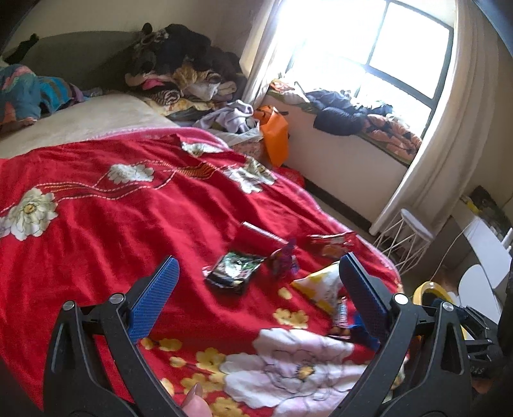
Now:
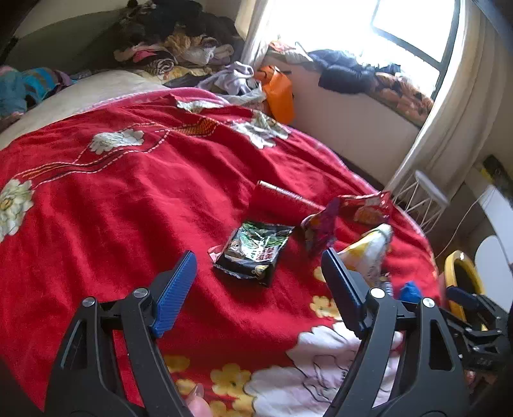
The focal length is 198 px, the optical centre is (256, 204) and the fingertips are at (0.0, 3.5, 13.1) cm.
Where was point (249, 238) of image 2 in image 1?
[231, 263]
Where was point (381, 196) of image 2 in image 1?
[346, 235]
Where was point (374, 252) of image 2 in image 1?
[331, 280]
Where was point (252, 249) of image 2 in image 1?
[233, 270]
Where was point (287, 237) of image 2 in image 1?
[259, 264]
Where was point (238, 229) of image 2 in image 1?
[224, 256]
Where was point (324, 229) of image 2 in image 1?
[285, 260]
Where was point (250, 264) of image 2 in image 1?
[230, 279]
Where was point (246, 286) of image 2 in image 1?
[226, 293]
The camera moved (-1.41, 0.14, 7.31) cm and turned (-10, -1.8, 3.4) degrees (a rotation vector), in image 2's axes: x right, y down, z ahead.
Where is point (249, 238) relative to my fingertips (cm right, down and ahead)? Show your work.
Same point in image 1: (231, 263)
Lens distortion: too large to triangulate
Depth by eye ≈ 17.6 cm
Right of the camera = (x − centre x) × depth ÷ focal length = (249 − 256) × 17.6 ÷ 198 = -0.6 cm
Down from the camera = (y − centre y) × depth ÷ focal length = (238 − 204) × 17.6 ÷ 198 = 3.0 cm
Offset = (right, down, depth) − fingertips = (-0.6, 3.0, 17.6) − (0.0, 3.5, 13.1) = (-0.6, -0.5, 4.5) cm
Between the fingers? no
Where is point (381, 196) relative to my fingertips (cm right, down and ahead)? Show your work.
Same point in image 1: (346, 235)
Lens distortion: too large to triangulate
Depth by eye ≈ 26.1 cm
Right of the camera ≈ 19.2 cm
Down from the camera ≈ -1.2 cm
Offset = (right, down, depth) − fingertips = (19.2, -1.2, 26.1) − (0.0, 3.5, 13.1) = (19.2, -4.7, 13.0) cm
Between the fingers? no
